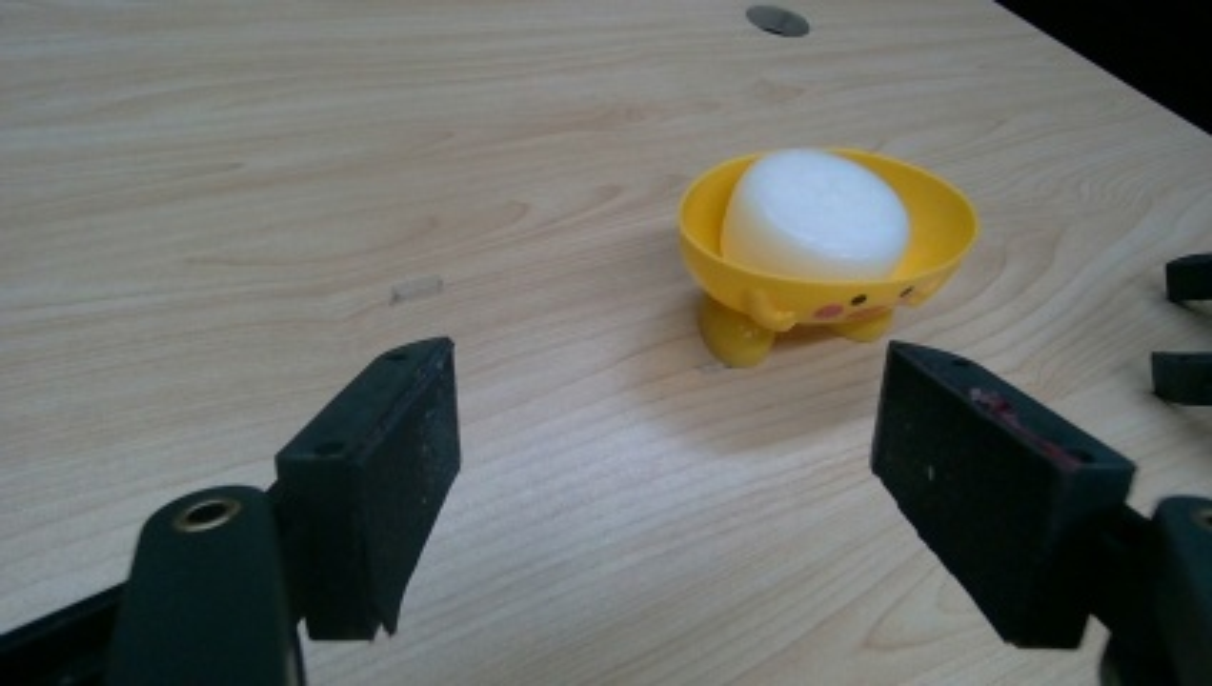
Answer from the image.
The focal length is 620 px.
**Set the gripper width for the smooth white plastic ball: how wide is it? A rough figure will do.**
Best guess: 6 cm.

**distance camera the smooth white plastic ball
A rough figure will do.**
It's 21 cm away.

